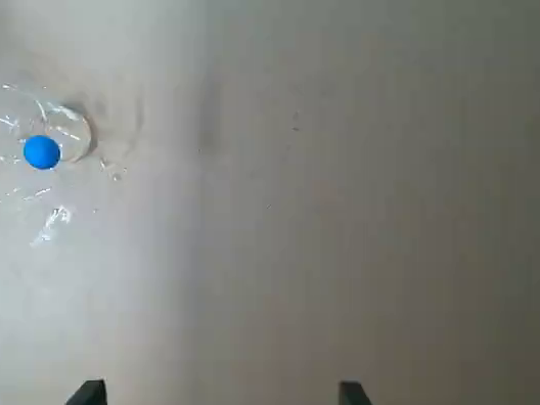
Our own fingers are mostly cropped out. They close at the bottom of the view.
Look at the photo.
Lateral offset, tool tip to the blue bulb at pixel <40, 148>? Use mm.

Roughly 204 mm left.

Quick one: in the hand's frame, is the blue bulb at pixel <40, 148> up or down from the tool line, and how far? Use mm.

It's 126 mm up in the gripper's frame.

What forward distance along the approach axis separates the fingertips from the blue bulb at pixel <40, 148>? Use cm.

About 26.1 cm.

